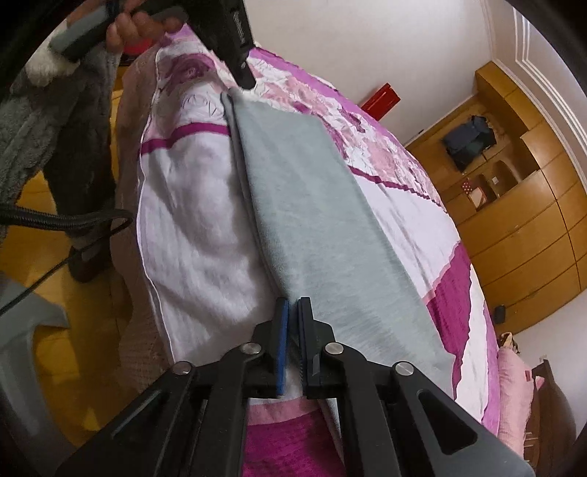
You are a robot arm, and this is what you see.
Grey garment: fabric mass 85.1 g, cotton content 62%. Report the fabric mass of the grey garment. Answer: 85.1 g
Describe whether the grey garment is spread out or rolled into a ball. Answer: spread out
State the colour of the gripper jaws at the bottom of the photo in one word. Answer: black
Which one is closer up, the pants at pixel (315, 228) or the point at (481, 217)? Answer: Comparing how far the pants at pixel (315, 228) and the point at (481, 217) are from the camera, the nearer is the pants at pixel (315, 228).
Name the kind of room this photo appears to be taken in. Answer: a bedroom
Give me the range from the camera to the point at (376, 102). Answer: From the lens, the point at (376, 102) is about 178.6 cm away.
